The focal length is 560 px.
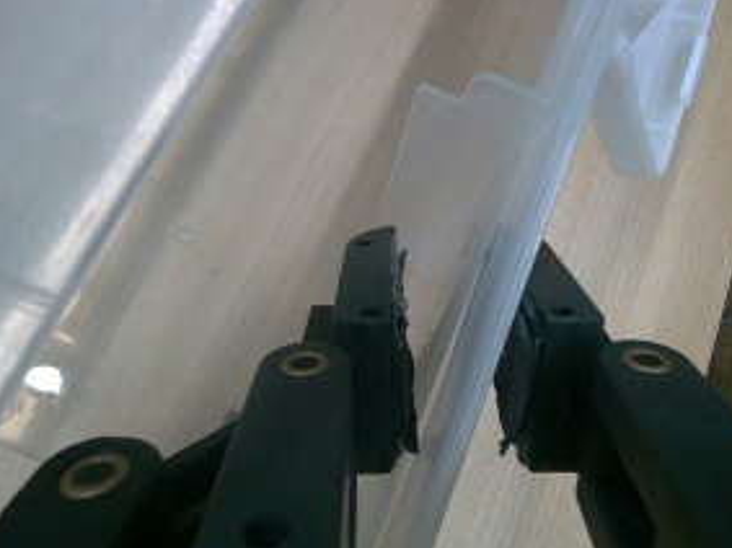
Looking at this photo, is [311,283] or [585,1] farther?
[311,283]

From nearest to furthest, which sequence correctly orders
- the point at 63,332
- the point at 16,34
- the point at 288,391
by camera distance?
the point at 288,391, the point at 63,332, the point at 16,34

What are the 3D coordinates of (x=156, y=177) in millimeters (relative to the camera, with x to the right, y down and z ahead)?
(-64, -30, 177)

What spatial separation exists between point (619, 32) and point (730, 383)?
0.146 meters

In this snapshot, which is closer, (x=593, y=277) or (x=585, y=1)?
(x=585, y=1)

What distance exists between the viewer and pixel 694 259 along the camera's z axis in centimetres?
18.5

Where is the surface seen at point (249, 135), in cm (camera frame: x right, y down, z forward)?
(-3.7, -4.4, 18.2)

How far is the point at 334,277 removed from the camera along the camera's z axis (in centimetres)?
17.4

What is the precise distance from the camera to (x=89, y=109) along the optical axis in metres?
0.180

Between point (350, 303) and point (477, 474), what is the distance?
0.106m

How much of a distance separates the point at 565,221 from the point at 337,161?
78 mm

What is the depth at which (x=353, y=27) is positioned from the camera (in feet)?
0.638

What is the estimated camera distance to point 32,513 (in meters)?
0.054

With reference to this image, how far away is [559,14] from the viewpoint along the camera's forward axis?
7.97 inches

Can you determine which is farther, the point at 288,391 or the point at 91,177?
the point at 91,177

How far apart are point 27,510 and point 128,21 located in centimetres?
17.5

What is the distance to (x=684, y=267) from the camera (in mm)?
184

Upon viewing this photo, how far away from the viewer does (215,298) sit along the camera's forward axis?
0.556 feet

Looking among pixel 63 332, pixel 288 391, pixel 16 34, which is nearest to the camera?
pixel 288 391

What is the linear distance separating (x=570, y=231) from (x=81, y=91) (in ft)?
0.534

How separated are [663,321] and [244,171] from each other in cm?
14.4

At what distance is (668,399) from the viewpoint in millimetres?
62

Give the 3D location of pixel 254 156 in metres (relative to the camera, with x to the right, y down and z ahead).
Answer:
(-0.035, -0.037, 0.181)
